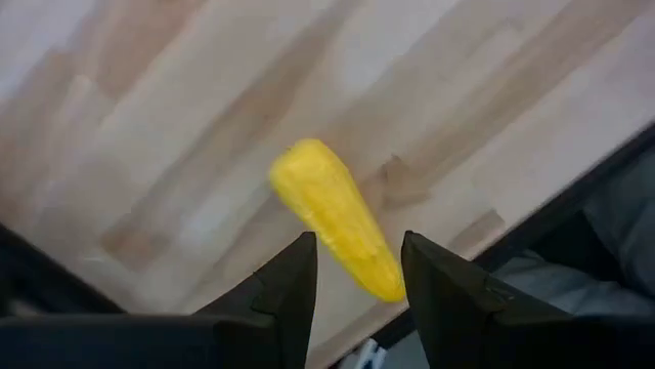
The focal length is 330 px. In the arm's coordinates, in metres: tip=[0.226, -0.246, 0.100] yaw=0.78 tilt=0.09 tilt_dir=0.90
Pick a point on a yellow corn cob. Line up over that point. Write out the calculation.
Yellow corn cob: pixel (312, 182)
Spot straight below the gripper: (338, 178)
Error right in the picture ~ -0.014 m
Error up in the picture ~ 0.000 m
Picture right, in the arm's axes = (cos(yaw), sin(yaw)) = (cos(0.78), sin(0.78)) = (0.711, 0.703)
Picture up, in the arm's axes = (-sin(yaw), cos(yaw)) = (-0.703, 0.711)
Move = error right * picture right + error up * picture up = -0.014 * (0.711, 0.703) + 0.000 * (-0.703, 0.711) = (-0.010, -0.010) m
Target = tip + move = (0.226, -0.246) + (-0.010, -0.010) = (0.216, -0.256) m
Distance to move = sqrt((-0.010)**2 + (-0.010)**2) = 0.014 m
Lined up to begin with (within 0.02 m)? 0.014 < 0.02, so yes
